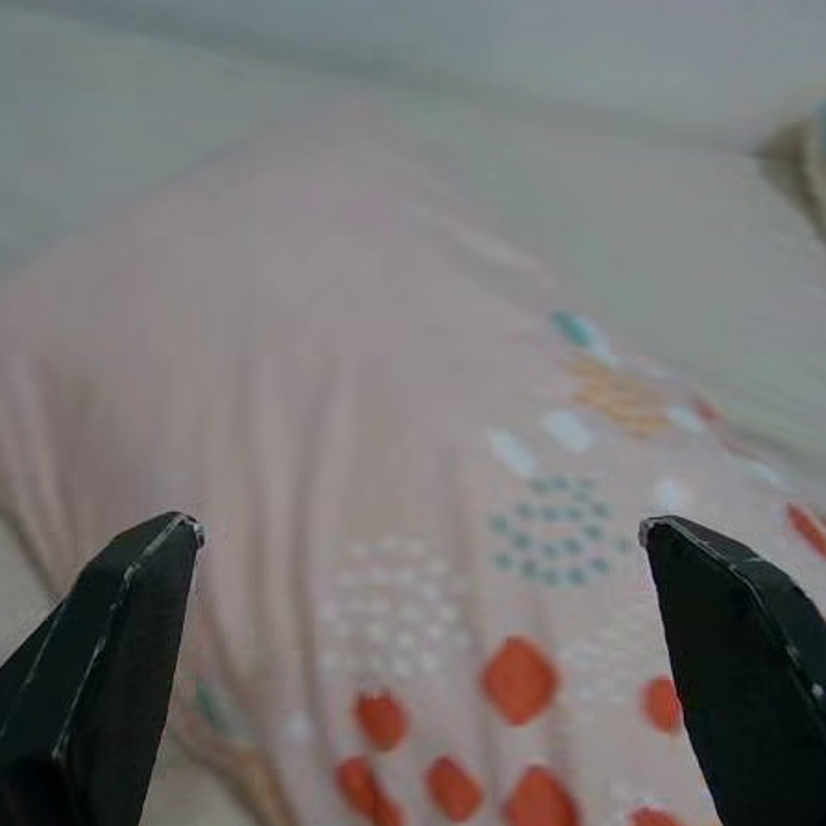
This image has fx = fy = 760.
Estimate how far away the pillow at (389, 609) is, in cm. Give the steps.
Real size ≈ 28.3 cm
Endpoints: (229, 773), (638, 358)
Apparent size = sqrt((638 - 229)^2 + (773 - 358)^2) = 583 px
Distance from the camera = focal length * real size / apparent size = 760 * 28.3 / 583 = 36.9 cm
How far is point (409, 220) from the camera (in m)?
0.40
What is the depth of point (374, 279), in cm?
36.8
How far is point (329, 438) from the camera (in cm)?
32.1
